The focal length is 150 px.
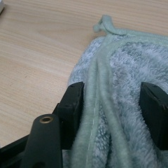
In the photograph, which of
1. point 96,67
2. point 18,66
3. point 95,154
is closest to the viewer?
point 95,154

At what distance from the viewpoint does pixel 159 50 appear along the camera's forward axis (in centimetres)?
11.0

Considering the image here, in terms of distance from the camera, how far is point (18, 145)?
64mm

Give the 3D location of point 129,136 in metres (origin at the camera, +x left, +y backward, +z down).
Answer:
(-0.022, -0.073, 0.026)

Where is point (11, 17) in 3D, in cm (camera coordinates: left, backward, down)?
(10.0, -22.0, -9.3)

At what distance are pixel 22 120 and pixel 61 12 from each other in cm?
16.2

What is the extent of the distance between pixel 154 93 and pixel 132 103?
0.049 ft

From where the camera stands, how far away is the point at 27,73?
156 millimetres

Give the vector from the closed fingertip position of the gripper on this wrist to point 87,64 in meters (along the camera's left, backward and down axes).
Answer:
(0.017, -0.003, -0.021)

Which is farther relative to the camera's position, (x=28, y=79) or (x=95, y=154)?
(x=28, y=79)

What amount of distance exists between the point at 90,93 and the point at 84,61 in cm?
3.6

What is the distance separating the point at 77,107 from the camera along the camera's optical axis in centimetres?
7.5

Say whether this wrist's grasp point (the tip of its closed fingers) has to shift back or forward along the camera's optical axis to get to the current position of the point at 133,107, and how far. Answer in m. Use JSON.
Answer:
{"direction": "back", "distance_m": 0.025}

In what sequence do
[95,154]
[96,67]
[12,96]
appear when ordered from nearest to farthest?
1. [95,154]
2. [96,67]
3. [12,96]

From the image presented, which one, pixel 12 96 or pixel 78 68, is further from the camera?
pixel 12 96

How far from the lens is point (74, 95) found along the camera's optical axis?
81 mm

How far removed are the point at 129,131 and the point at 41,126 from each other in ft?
0.139

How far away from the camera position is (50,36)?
0.622 ft

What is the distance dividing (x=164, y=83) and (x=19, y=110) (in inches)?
4.58

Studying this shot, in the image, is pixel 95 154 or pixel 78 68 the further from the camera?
pixel 78 68

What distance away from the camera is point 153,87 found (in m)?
0.085

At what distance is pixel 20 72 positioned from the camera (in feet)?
0.519

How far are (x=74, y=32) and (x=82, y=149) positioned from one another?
155 mm

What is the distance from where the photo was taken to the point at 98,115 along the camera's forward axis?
3.18 inches

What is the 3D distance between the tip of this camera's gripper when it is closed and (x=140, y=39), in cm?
4.9

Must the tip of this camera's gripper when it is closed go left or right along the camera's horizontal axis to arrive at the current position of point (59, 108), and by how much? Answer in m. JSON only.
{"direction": "left", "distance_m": 0.030}

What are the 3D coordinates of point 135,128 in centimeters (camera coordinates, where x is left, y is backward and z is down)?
(-2.6, -7.5, 2.3)
